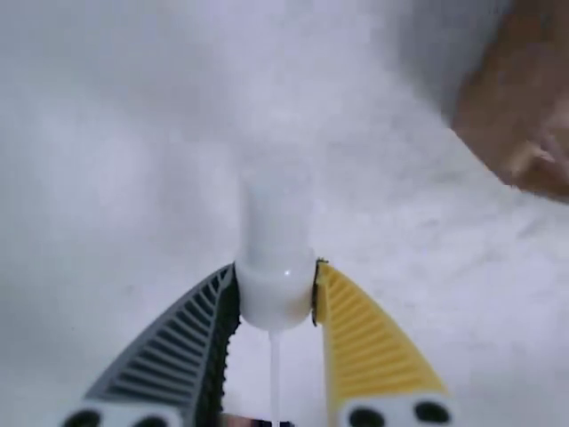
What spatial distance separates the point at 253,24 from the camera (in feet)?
0.436

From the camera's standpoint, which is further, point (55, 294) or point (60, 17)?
point (55, 294)

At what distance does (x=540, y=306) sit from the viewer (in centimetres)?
20.0

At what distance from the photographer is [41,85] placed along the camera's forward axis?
0.141 metres

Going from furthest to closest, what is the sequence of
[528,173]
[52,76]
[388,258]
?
1. [388,258]
2. [52,76]
3. [528,173]

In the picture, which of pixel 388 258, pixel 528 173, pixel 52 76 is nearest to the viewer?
pixel 528 173

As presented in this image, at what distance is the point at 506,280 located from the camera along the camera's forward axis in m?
0.192

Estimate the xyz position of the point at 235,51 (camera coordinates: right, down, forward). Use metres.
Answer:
(-0.017, -0.056, 0.137)

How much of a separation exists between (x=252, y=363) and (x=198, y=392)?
145 mm

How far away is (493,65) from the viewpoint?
0.443 feet

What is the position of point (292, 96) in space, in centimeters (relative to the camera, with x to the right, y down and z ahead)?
(0.3, -4.3, 14.6)

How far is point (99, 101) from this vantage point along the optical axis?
0.145 metres

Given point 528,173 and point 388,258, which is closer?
point 528,173

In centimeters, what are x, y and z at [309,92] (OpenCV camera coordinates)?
(0.9, -4.4, 14.5)

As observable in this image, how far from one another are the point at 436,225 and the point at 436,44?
2.95 inches

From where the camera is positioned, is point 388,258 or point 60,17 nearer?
point 60,17

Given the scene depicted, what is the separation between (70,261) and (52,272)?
1.1cm

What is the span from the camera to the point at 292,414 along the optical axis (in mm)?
245

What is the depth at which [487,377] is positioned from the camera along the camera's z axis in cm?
22.7

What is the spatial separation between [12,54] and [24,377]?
6.77 inches

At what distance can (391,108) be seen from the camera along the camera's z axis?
0.487ft

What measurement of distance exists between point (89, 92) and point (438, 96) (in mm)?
126

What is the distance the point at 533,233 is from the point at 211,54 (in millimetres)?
155
